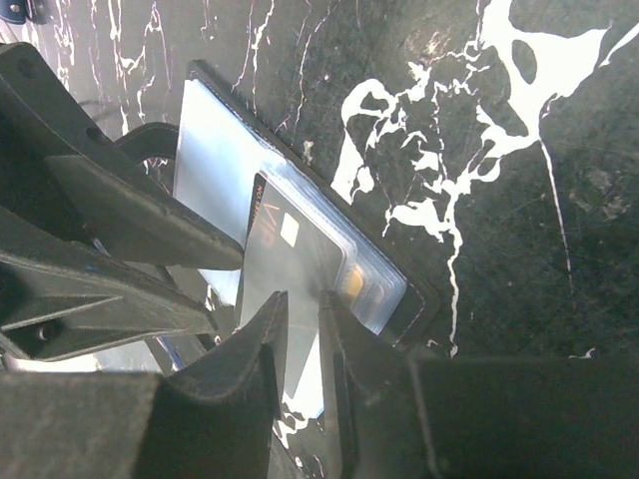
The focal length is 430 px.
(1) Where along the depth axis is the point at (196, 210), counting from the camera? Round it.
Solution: Roughly 23 cm
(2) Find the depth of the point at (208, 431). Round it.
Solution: Roughly 5 cm
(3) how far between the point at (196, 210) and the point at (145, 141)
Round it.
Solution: Roughly 5 cm
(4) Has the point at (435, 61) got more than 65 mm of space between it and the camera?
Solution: Yes
